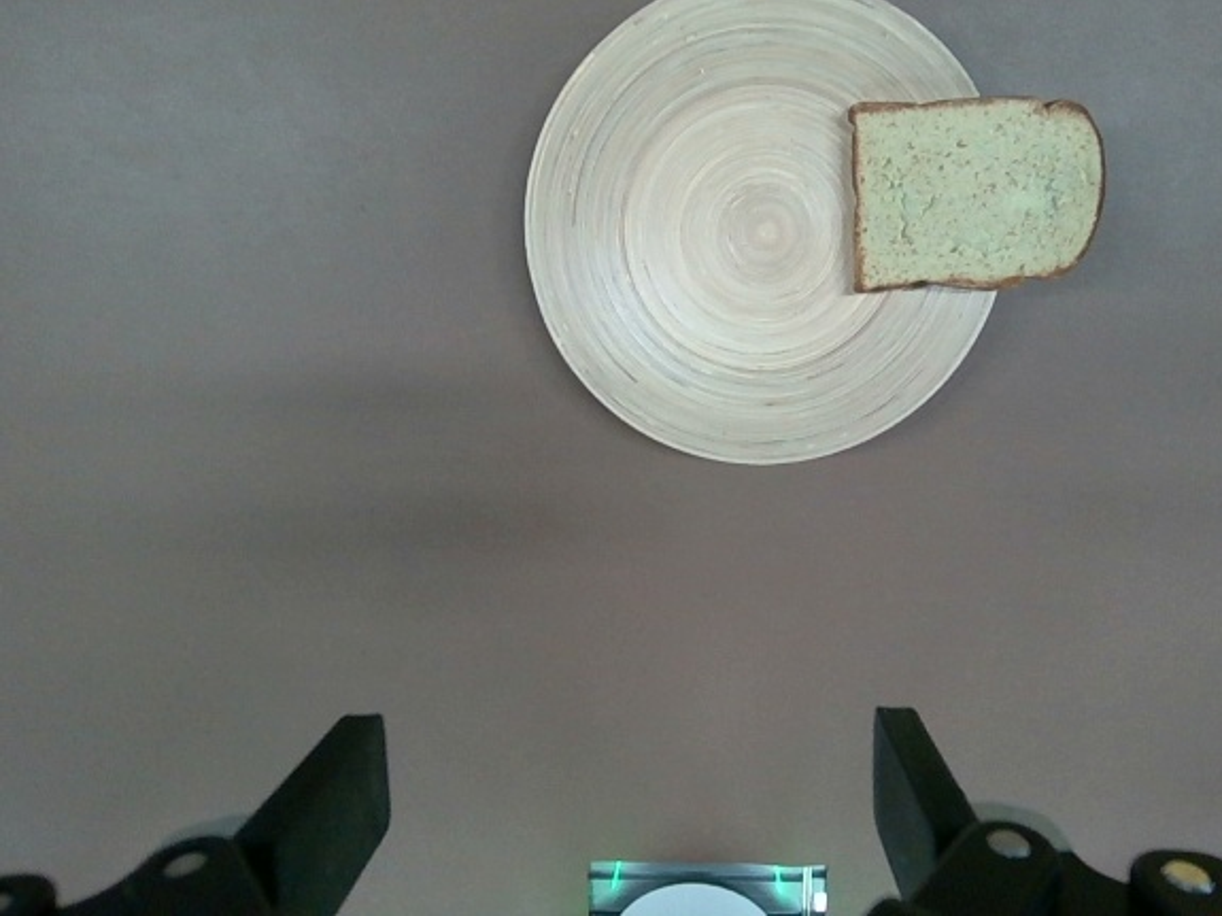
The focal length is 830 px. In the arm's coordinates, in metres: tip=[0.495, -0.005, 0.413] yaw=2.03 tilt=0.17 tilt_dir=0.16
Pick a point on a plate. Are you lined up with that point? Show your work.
Plate: at (723, 247)
Spot straight below the gripper: (700, 359)
Error right in the image ≈ 0.016 m
Error up in the image ≈ 0.073 m
Image right, in the arm's axes = (cos(yaw), sin(yaw)) = (cos(2.03), sin(2.03)) = (-0.443, 0.896)
Image up, in the arm's axes = (-sin(yaw), cos(yaw)) = (-0.896, -0.443)
Move = error right * image right + error up * image up = 0.016 * (-0.443, 0.896) + 0.073 * (-0.896, -0.443) = (-0.072, -0.018) m
Goal = tip + move = (0.495, -0.005) + (-0.072, -0.018) = (0.423, -0.023) m
Length of the move = sqrt((-0.072)^2 + (-0.018)^2) = 0.074 m
Lined up (within 0.02 m)? 0.074 >= 0.02, so no
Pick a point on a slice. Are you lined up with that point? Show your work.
Slice: at (974, 194)
Spot straight below the gripper: (700, 359)
Error right in the image ≈ 0.166 m
Error up in the image ≈ 0.104 m
Image right, in the arm's axes = (cos(yaw), sin(yaw)) = (cos(2.03), sin(2.03)) = (-0.443, 0.896)
Image up, in the arm's axes = (-sin(yaw), cos(yaw)) = (-0.896, -0.443)
Move = error right * image right + error up * image up = 0.166 * (-0.443, 0.896) + 0.104 * (-0.896, -0.443) = (-0.167, 0.103) m
Goal = tip + move = (0.495, -0.005) + (-0.167, 0.103) = (0.328, 0.098) m
Length of the move = sqrt((-0.167)^2 + 0.103^2) = 0.196 m
Lined up (within 0.02 m)? 0.196 >= 0.02, so no
